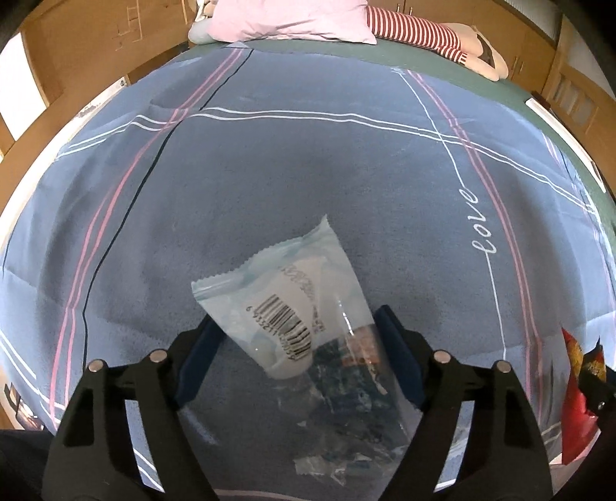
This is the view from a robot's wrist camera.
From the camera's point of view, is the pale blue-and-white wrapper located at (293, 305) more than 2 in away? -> yes
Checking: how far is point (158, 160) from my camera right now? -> 7.2 in
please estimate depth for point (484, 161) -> 7.5 in
